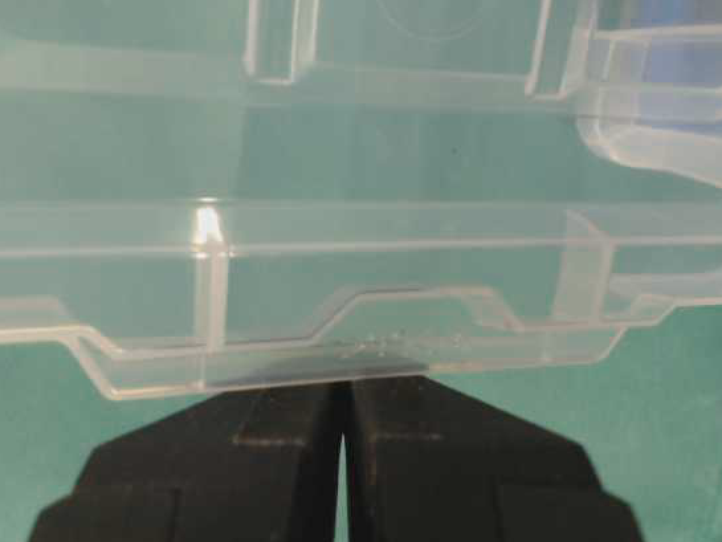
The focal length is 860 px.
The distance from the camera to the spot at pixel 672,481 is 40 centimeters.
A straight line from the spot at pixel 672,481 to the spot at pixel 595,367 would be 8 centimeters long.
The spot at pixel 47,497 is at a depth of 33 centimeters.
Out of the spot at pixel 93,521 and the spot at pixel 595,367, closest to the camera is the spot at pixel 93,521.
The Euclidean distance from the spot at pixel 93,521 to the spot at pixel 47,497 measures 28 centimeters.
